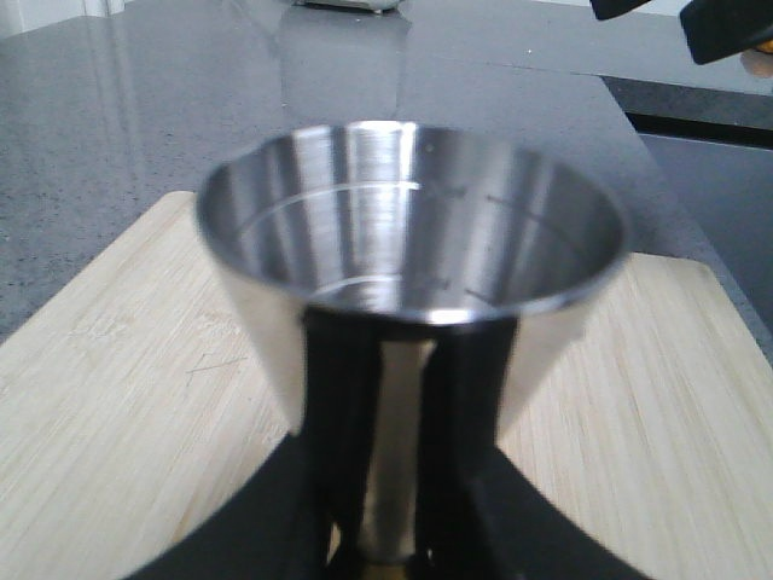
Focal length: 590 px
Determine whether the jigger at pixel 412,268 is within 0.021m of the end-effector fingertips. Nope.
